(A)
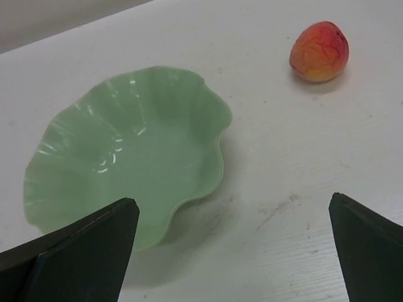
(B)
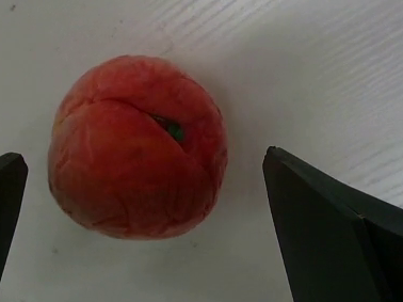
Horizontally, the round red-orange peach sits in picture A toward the right.
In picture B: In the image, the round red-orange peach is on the left.
